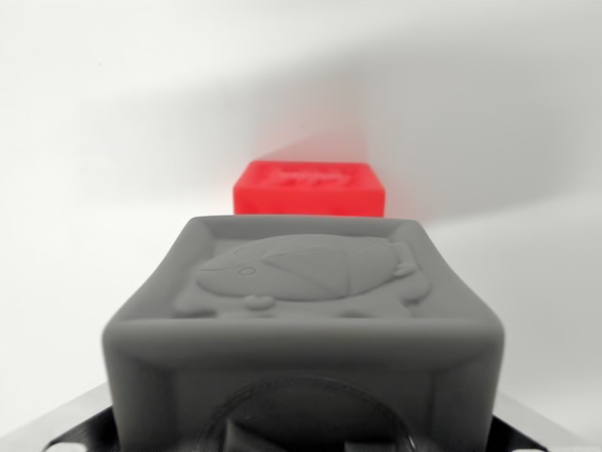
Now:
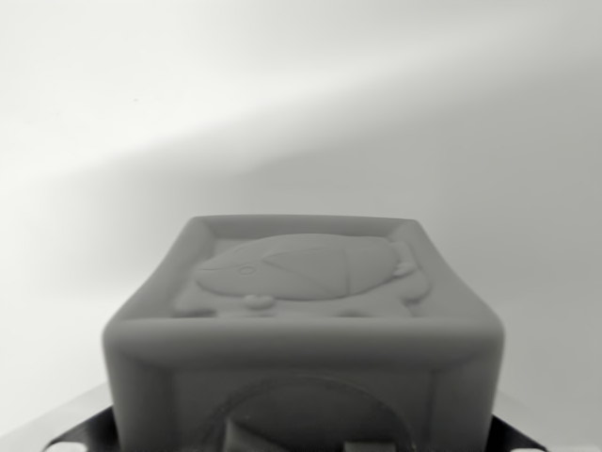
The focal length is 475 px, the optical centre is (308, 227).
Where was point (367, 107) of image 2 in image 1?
out of view
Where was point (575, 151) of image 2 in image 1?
out of view
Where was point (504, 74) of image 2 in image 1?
out of view
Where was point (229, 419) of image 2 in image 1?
moved
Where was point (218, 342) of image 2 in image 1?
moved
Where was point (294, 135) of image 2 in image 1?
out of view
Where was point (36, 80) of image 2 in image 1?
out of view
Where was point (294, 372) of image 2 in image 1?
moved
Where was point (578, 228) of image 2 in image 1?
out of view
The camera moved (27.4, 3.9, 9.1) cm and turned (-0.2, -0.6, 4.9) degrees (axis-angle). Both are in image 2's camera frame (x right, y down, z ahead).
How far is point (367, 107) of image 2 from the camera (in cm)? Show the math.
Same point in image 1: out of view, so can't triangulate
Depth by eye: about 13.8 cm
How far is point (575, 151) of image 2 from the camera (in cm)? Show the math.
Same point in image 1: out of view, so can't triangulate
Depth by eye: about 14.2 cm
